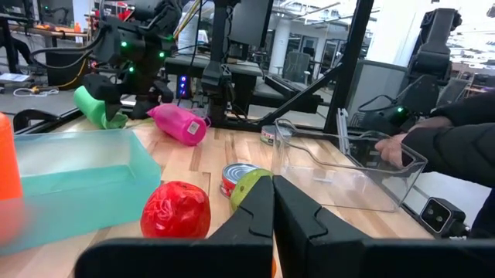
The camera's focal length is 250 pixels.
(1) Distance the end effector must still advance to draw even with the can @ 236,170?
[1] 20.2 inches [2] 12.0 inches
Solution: 2
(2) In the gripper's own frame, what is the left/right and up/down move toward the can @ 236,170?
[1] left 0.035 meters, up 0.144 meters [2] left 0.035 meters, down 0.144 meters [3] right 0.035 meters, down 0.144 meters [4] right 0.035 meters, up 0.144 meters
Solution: 2
